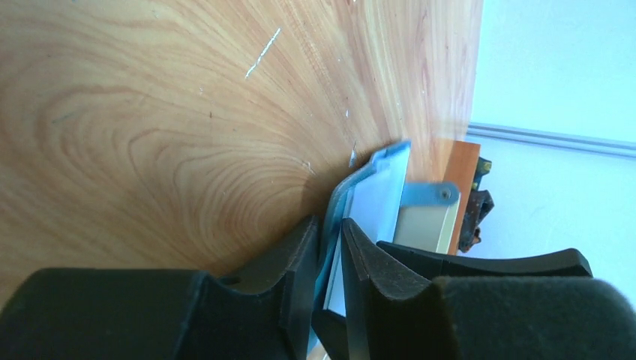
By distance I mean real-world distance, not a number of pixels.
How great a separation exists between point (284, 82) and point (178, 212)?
0.186ft

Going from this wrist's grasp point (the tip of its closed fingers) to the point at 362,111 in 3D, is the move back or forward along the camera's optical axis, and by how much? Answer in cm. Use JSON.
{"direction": "forward", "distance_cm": 3.2}

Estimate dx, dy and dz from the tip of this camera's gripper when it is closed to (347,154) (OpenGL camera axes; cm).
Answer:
(1.4, 3.4, -2.6)

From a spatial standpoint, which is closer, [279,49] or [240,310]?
[240,310]

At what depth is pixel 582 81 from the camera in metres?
0.65

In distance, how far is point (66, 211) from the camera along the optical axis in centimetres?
6.1

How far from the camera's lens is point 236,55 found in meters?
0.09

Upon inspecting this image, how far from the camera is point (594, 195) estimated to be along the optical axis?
75.0cm

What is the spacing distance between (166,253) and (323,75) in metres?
0.09

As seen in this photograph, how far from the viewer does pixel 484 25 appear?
0.61 m

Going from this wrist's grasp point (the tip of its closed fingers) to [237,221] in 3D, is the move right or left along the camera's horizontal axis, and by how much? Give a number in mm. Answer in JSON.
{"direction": "left", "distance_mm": 28}

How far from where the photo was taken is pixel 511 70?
0.68 meters

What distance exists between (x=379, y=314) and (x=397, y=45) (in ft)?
0.63

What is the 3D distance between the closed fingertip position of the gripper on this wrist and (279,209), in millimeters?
29

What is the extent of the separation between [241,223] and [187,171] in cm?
3.0

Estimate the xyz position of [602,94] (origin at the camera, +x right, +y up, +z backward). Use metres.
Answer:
(0.572, 0.182, -0.656)

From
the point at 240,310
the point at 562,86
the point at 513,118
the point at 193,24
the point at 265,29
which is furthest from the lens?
the point at 513,118

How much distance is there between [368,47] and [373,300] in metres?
0.14

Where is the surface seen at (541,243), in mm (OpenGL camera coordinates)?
(507, -141, -748)

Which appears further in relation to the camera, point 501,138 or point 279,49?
point 501,138

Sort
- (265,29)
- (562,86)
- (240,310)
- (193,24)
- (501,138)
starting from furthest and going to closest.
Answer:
(501,138) > (562,86) > (265,29) > (193,24) > (240,310)

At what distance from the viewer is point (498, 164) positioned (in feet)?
2.80

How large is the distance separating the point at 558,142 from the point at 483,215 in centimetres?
37.2

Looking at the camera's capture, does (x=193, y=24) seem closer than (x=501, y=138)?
Yes

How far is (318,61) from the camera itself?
12.9 centimetres

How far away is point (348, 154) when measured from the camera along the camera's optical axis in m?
0.18

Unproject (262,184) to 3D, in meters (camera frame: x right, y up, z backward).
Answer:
(-0.022, -0.001, -0.114)
